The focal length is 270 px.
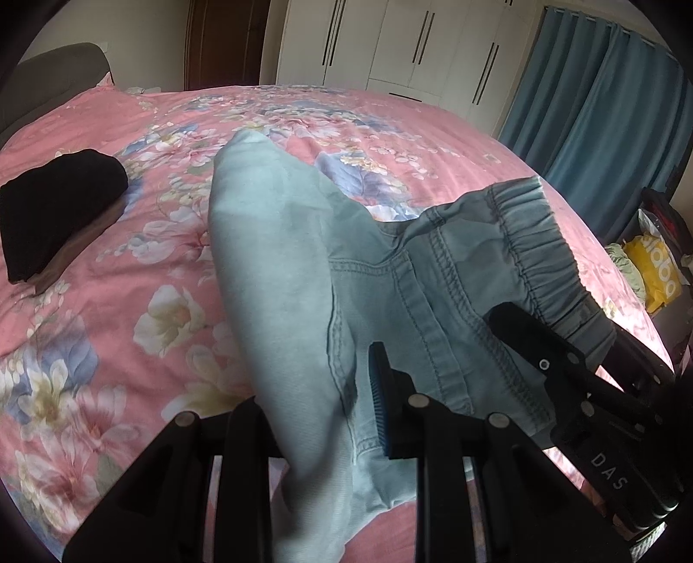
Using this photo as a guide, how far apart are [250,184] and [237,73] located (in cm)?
341.3

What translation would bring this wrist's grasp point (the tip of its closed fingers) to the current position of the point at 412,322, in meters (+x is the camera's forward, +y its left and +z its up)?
(0.004, -0.034, 0.014)

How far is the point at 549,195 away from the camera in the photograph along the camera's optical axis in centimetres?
60.6

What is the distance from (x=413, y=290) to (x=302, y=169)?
86 mm

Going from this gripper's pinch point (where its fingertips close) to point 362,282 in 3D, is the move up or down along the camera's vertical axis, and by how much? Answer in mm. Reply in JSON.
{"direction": "up", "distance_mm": 35}

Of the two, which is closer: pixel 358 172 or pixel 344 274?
pixel 344 274

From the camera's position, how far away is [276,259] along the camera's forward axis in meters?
0.091

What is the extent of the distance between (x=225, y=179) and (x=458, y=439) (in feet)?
0.406

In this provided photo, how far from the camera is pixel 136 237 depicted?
253 millimetres

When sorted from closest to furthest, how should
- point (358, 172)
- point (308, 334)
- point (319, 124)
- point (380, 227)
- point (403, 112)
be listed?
point (308, 334) → point (380, 227) → point (358, 172) → point (319, 124) → point (403, 112)

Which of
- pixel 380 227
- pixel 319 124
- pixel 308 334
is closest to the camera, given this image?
pixel 308 334

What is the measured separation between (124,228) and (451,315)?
15.48 inches

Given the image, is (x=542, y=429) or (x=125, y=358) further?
(x=125, y=358)

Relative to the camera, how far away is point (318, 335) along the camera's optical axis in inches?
3.52

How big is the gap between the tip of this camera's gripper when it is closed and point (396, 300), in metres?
0.037

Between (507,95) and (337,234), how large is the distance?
3.199 m

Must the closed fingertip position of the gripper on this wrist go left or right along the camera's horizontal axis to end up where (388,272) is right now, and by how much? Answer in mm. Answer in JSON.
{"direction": "right", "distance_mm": 23}

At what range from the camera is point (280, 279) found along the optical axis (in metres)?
0.089

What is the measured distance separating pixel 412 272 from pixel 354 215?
45mm

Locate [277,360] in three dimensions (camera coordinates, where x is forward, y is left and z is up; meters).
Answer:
(0.074, 0.021, -0.023)

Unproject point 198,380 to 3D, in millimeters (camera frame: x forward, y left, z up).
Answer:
(178, 120, -79)

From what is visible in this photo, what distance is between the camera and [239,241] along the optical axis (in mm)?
87

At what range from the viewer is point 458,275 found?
132mm

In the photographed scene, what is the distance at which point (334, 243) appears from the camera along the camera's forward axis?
0.129 metres

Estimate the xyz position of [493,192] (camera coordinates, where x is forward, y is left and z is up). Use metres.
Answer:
(0.122, -0.079, 0.049)

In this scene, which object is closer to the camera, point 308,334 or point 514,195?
point 308,334

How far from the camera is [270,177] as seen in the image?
10.7 cm
